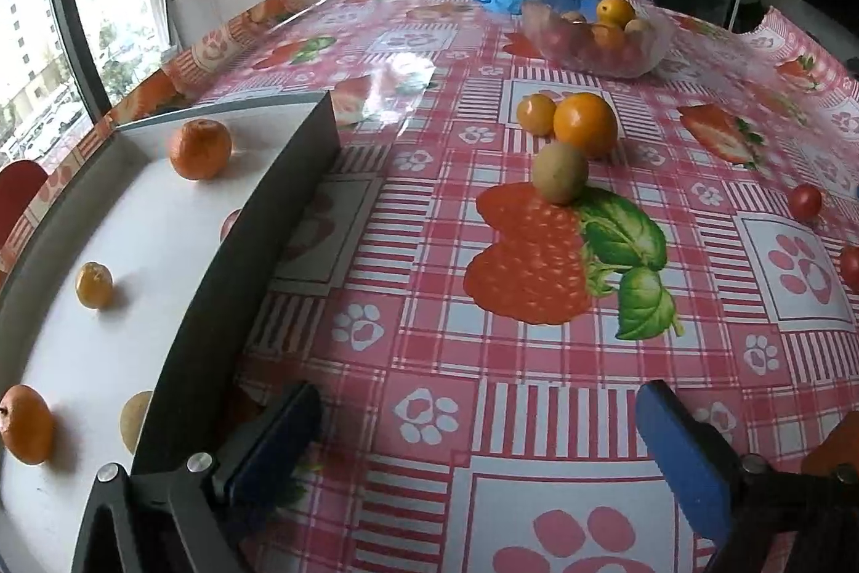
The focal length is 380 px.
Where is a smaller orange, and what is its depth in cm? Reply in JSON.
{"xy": [536, 111], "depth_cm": 18.5}
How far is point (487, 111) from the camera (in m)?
0.215
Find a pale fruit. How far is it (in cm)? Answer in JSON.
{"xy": [560, 169], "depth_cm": 15.1}
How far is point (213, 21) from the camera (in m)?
1.050
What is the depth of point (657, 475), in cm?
9.5
